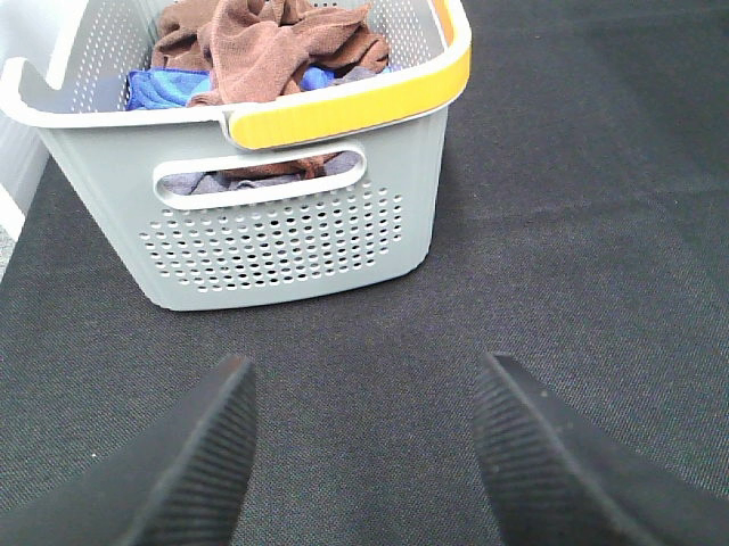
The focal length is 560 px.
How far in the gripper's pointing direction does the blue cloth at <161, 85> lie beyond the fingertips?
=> 408 mm
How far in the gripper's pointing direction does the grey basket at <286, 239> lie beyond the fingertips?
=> 249 mm
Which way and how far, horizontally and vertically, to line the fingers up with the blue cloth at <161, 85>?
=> Left 168 mm, up 30 mm
